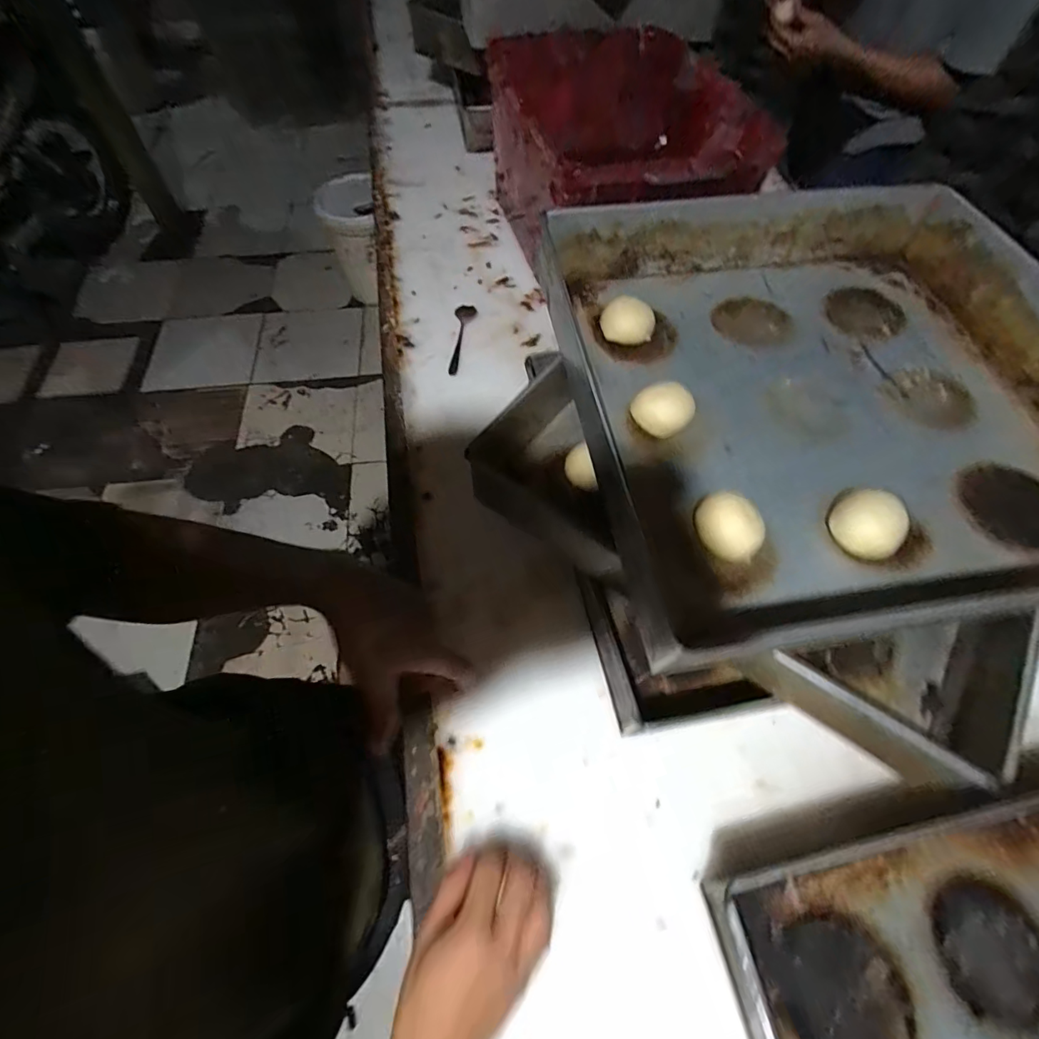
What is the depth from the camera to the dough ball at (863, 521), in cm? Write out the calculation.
Edges: (826, 525), (912, 525)
True span parallel to the image plane ≈ 6.2 cm
Span in the image = 912 - 826 = 86 px
Focal length ≈ 500 px
Distance = focal length · true span / span in the image = 500 · 6.2 / 86 = 36.0 cm
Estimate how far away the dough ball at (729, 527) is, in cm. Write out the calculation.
Edges: (729, 491), (729, 563)
True span parallel to the image plane ≈ 5.1 cm
Span in the image = 563 - 491 = 72 px
Distance = focal length · true span / span in the image = 500 · 5.1 / 72 = 35.4 cm
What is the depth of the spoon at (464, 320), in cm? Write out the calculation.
Edges: (465, 304), (456, 375)
True span parallel to the image plane ≈ 9.6 cm
Span in the image = √((465 - 456)² + (375 - 304)²) = 72 px
Distance = focal length · true span / span in the image = 500 · 9.6 / 72 = 66.7 cm
